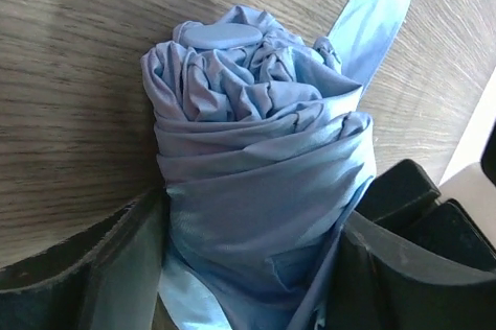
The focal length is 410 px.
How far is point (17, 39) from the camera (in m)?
0.09
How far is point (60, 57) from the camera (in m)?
0.10
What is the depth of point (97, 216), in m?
0.14
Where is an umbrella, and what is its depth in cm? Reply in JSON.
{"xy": [267, 163], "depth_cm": 10.5}
